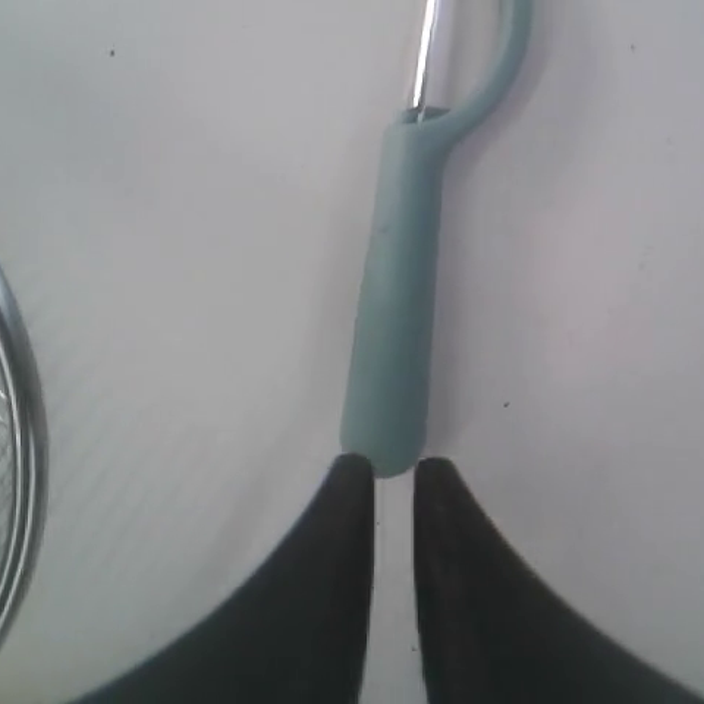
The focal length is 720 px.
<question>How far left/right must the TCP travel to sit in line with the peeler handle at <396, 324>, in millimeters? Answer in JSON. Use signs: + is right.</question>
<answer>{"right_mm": 2}</answer>
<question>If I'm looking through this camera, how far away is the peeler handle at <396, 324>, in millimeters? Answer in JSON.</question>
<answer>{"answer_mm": 194}</answer>
